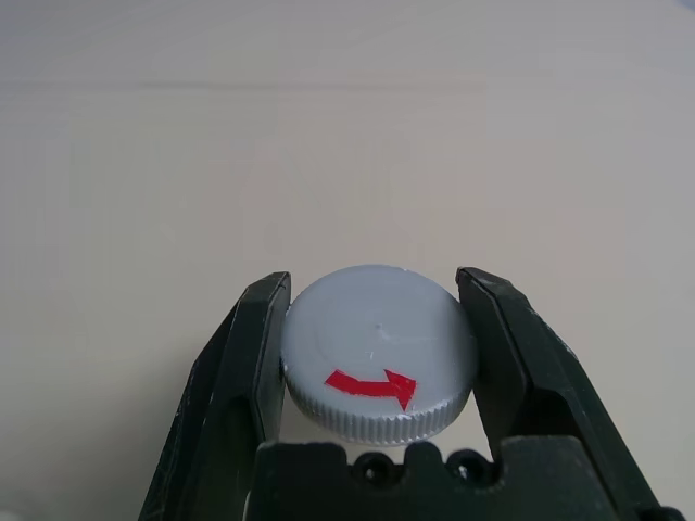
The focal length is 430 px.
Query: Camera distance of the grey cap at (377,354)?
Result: 10 centimeters or so.
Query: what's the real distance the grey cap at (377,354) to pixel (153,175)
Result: I'd say 26 centimeters.
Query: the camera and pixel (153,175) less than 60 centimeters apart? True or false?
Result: True
